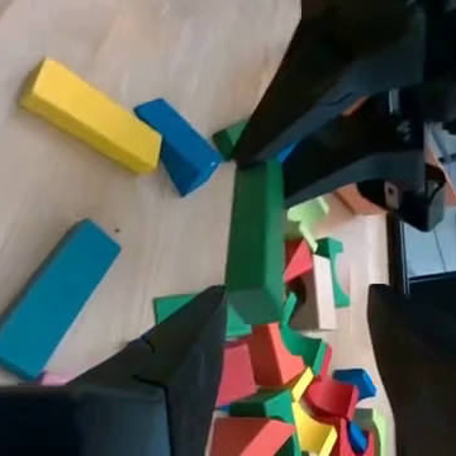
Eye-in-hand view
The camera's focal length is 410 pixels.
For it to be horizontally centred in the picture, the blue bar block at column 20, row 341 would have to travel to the right.
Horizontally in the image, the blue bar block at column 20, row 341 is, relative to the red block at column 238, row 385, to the left.
